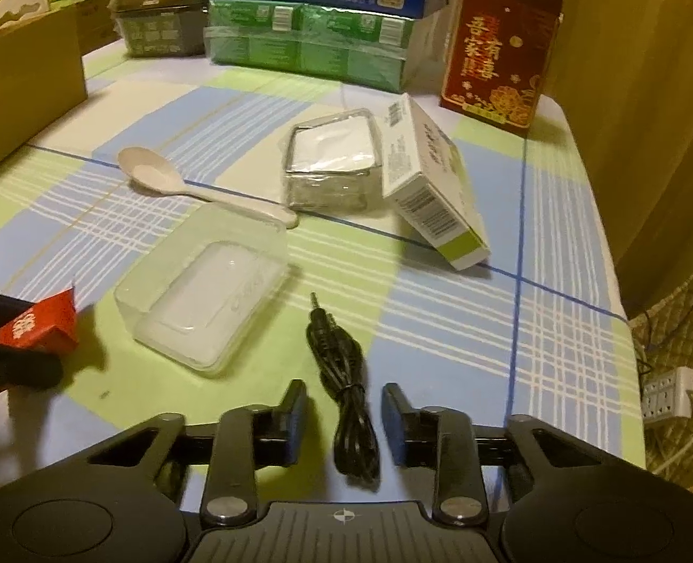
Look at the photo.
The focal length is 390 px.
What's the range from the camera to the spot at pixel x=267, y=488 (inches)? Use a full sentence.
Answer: Measured from the camera, the spot at pixel x=267, y=488 is 5.5 inches away.
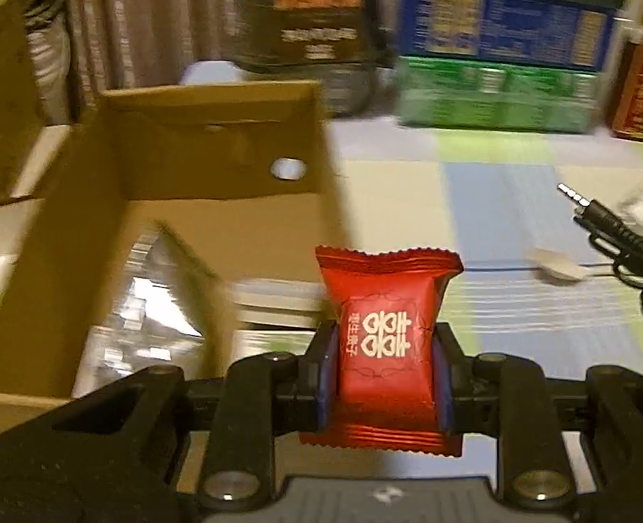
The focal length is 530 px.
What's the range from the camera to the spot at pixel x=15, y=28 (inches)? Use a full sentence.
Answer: Measured from the camera, the spot at pixel x=15, y=28 is 42.5 inches away.
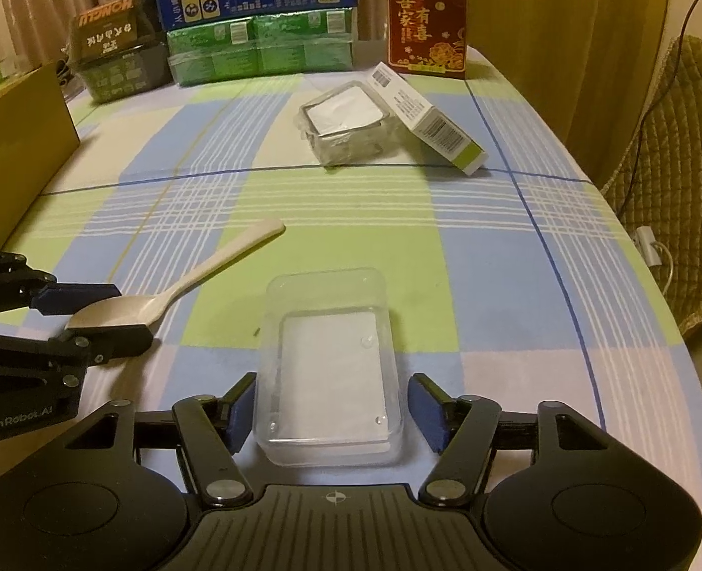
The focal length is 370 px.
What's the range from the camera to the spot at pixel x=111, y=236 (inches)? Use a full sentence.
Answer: Measured from the camera, the spot at pixel x=111, y=236 is 10.1 inches away.
